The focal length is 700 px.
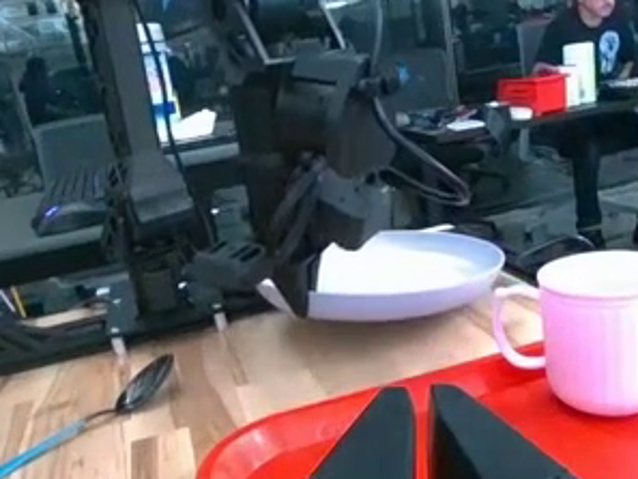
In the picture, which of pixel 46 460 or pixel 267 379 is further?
pixel 267 379

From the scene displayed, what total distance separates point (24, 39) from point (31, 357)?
4.067m

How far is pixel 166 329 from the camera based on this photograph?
0.767 meters

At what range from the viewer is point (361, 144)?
0.466m

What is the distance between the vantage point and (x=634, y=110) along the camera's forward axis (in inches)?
129.63

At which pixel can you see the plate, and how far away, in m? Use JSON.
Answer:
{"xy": [398, 273], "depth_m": 0.761}

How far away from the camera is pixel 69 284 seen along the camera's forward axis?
43.97 inches

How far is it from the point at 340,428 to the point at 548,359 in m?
0.154

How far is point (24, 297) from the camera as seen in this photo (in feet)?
3.677

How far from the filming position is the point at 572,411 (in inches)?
18.28

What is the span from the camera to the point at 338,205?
0.517 meters

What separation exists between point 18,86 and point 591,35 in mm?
3253

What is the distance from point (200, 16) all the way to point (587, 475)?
1.280 feet

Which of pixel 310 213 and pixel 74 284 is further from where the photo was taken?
pixel 74 284

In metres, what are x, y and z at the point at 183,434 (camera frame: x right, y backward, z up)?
(-0.104, -0.535, -0.152)

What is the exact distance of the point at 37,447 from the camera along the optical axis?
1.810ft

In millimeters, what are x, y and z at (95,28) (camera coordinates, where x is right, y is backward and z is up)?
(-202, -655, 189)

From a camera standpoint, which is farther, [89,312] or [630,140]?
[630,140]
